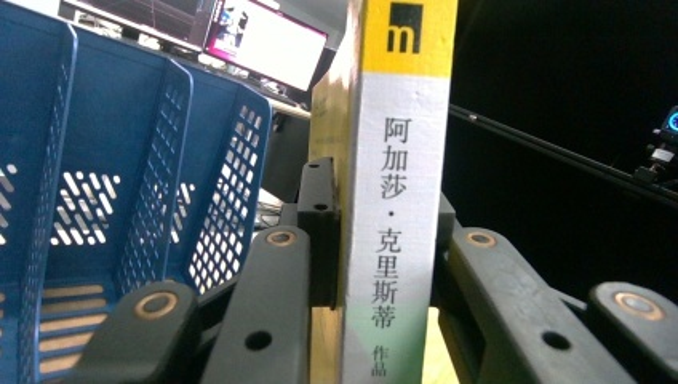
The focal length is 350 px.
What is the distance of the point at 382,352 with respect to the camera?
0.075 m

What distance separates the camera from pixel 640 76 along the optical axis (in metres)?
1.051

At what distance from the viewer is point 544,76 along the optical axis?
123.1cm

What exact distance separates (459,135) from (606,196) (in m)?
0.555

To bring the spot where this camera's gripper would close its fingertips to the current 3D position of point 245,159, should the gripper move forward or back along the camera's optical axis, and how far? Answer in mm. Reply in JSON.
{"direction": "forward", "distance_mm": 275}

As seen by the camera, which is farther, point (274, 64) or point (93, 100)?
point (274, 64)

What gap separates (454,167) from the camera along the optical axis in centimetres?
145.8

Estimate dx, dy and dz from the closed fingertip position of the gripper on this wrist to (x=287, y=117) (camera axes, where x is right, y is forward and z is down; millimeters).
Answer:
(-342, 2148, -480)

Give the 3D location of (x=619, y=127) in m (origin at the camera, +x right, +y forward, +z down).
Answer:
(0.883, 1.083, -0.205)

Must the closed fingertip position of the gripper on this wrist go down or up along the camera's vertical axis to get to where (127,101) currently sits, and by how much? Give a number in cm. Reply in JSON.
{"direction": "up", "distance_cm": 8.5}

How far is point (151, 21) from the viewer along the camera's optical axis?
166.2 centimetres

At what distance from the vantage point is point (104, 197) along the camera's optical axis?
1.216 feet

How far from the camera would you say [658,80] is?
3.365ft

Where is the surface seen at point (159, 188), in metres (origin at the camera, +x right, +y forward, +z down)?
(-0.171, 0.328, -0.004)

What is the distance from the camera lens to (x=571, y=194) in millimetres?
1165

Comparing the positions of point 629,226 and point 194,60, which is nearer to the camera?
point 629,226

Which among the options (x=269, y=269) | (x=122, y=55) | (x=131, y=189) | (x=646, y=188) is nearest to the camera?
(x=269, y=269)

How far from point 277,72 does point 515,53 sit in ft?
4.256

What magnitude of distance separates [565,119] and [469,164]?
363 mm

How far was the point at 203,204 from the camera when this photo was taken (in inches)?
17.38

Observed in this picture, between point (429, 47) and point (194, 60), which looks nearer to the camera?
point (429, 47)

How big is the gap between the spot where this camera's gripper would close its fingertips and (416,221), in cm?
3.9

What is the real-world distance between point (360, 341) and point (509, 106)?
1.444 m

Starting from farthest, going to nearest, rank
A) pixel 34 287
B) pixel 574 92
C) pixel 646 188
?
1. pixel 574 92
2. pixel 646 188
3. pixel 34 287

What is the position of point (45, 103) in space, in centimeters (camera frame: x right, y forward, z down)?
(-26.0, 30.5, -7.9)

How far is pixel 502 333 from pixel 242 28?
213.2 cm

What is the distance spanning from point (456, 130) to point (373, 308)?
58.92 inches
